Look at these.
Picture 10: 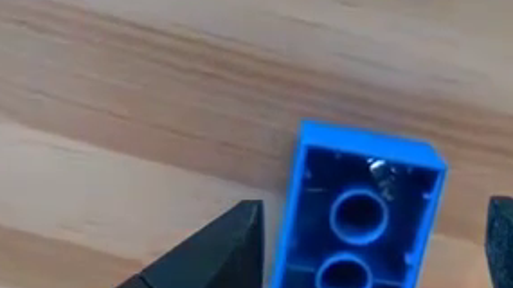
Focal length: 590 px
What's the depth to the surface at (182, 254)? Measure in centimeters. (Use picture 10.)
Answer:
8.4 cm
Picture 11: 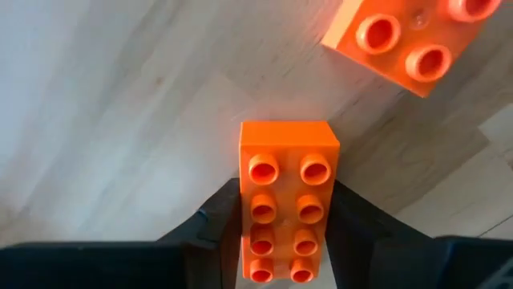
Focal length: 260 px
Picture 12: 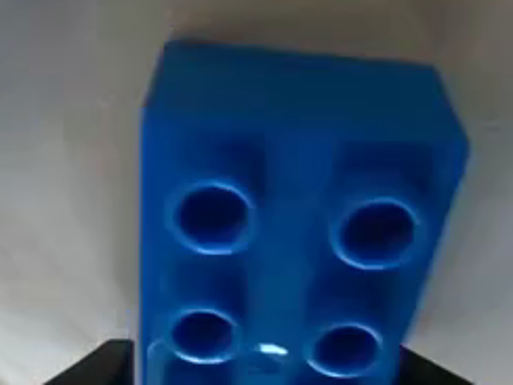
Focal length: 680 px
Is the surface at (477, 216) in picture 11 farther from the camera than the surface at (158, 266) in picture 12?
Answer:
yes
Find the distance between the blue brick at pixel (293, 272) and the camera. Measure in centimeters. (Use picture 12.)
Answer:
7.4 cm
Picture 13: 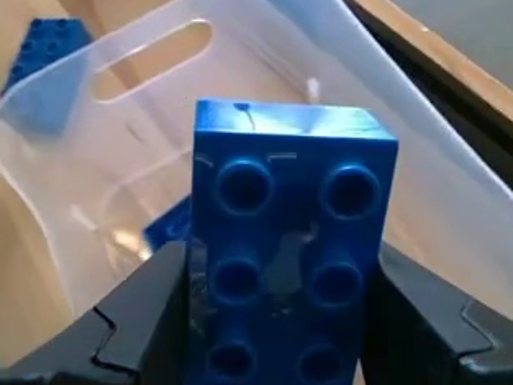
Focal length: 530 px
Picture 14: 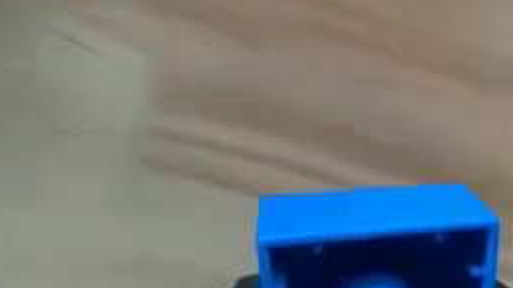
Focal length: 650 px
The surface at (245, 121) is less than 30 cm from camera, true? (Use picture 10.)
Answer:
yes
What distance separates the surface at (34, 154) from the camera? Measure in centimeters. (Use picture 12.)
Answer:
8.9 cm
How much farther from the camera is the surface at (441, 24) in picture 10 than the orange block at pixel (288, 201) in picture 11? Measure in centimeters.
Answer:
5.5 cm
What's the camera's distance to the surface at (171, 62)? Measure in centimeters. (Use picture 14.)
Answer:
12.8 cm
